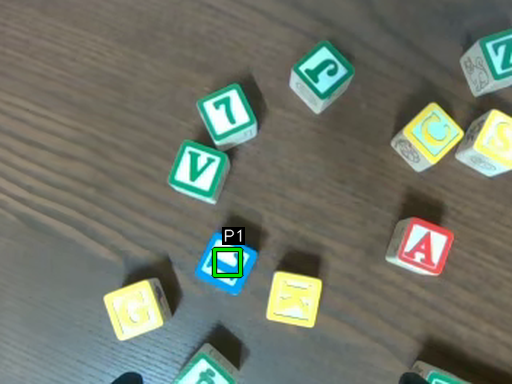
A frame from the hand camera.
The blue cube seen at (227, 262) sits 29.3 centimetres from the camera.
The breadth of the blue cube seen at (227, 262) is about 3.2 centimetres.
